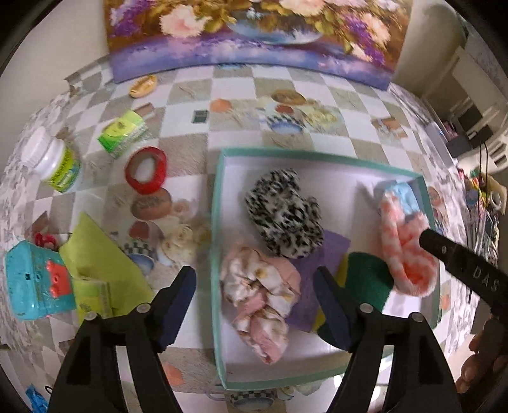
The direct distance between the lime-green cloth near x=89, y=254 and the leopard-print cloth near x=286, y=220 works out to 22.1 cm.
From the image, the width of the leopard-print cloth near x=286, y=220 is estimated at 5.3 cm.
